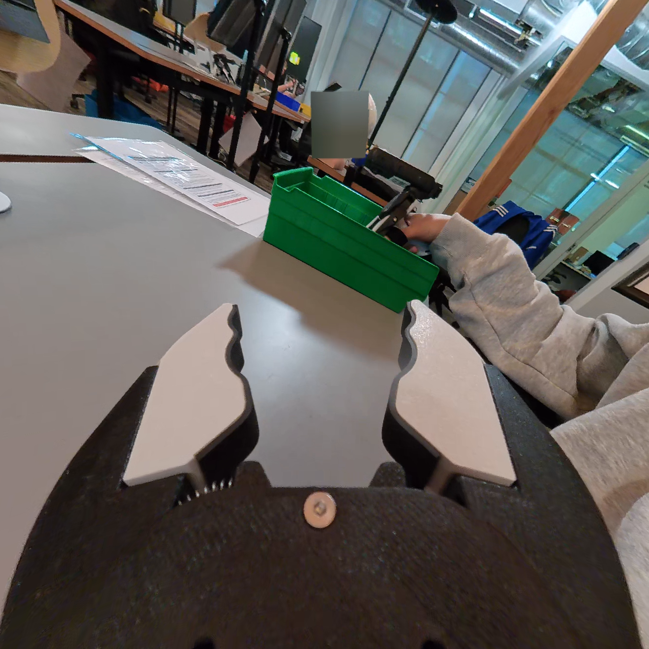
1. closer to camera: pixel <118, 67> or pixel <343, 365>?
pixel <343, 365>
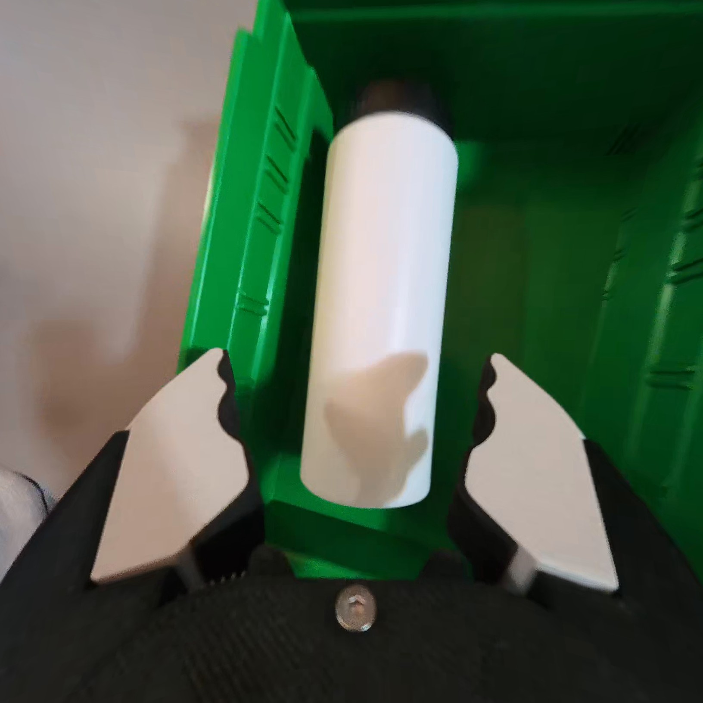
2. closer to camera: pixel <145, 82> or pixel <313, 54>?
pixel <313, 54>
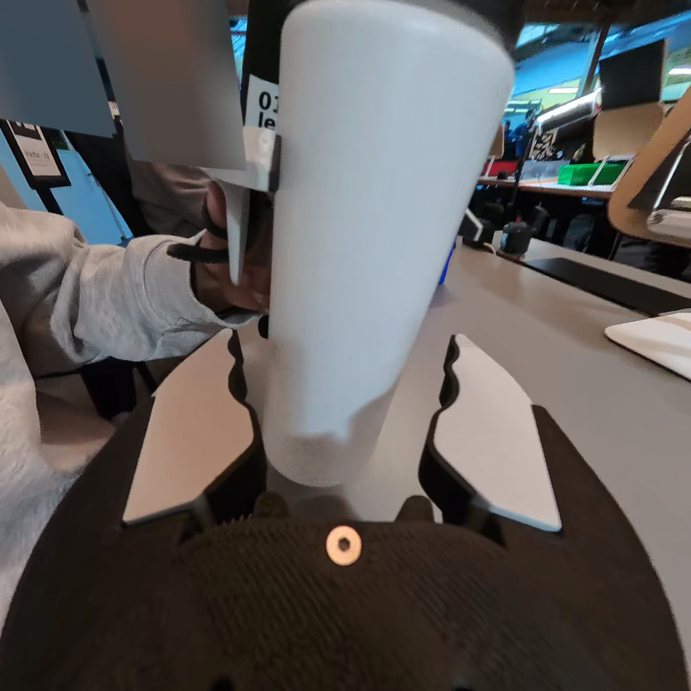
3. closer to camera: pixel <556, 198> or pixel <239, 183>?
pixel <239, 183>
